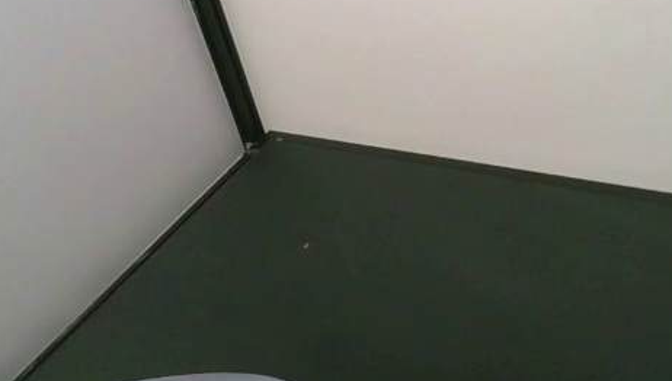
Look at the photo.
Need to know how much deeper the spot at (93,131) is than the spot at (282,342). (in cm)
12.3 centimetres.

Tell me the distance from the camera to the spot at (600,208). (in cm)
68.3 centimetres.

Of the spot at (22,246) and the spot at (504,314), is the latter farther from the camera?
No.

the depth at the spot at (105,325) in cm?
70.7 centimetres.

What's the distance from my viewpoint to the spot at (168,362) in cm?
64.2 centimetres.

